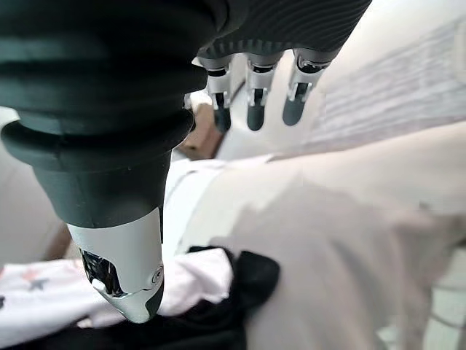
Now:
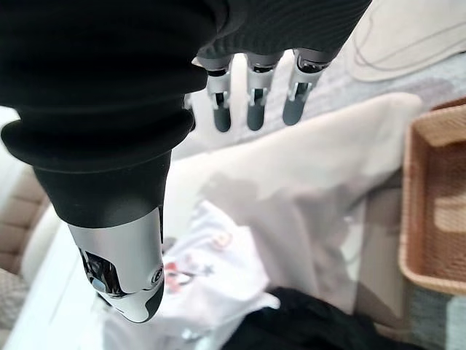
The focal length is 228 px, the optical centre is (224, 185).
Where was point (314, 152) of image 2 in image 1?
[420, 172]
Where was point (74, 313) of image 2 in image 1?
hidden
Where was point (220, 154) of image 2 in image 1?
[300, 163]
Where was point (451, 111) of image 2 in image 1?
out of view
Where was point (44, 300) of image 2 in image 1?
hidden
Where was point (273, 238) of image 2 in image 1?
[360, 263]
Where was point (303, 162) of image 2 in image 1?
[405, 181]
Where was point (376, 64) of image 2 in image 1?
out of view
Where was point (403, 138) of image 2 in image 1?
out of view
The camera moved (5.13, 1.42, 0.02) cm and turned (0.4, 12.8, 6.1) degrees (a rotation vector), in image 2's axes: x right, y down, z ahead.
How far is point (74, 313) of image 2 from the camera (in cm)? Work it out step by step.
Same point in image 1: hidden, so can't triangulate
Depth ≈ 71.6 cm
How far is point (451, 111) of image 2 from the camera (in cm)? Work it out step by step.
Same point in image 1: out of view, so can't triangulate
Depth ≈ 38.6 cm
